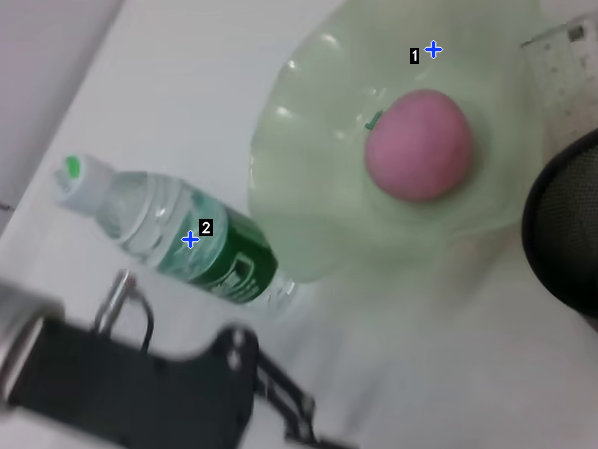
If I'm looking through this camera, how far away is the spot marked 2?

15.4 in.

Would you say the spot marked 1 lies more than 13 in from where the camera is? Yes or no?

Yes.

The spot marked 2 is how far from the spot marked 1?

8.1 in.

